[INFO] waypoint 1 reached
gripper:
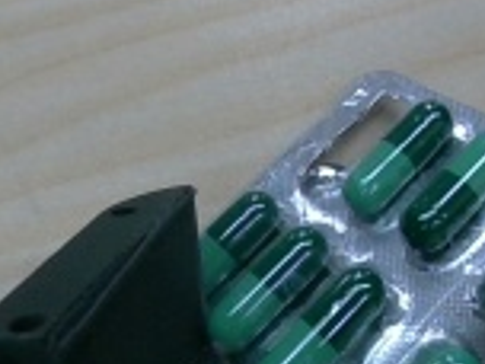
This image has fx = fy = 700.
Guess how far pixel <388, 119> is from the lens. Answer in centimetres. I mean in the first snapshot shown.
10.0

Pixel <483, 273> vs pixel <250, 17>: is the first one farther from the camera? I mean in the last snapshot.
No.

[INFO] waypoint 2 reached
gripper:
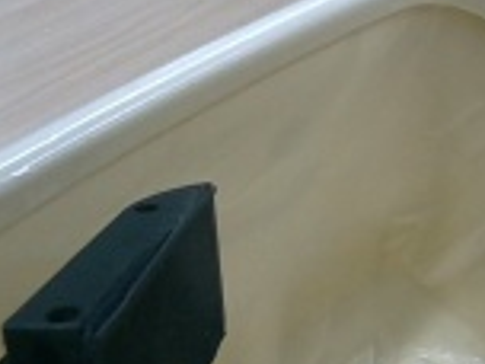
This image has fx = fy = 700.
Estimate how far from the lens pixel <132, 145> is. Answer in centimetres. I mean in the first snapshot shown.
13.1

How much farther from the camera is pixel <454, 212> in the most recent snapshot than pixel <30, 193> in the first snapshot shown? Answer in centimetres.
9.3

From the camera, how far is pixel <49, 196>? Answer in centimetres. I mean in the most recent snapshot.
13.3

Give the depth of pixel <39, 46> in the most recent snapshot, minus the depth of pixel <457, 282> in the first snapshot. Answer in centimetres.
27.5

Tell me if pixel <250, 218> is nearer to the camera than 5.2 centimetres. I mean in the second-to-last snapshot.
No.

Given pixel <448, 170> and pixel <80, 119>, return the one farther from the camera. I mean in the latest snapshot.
pixel <448, 170>

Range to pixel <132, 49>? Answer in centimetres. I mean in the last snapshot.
37.0

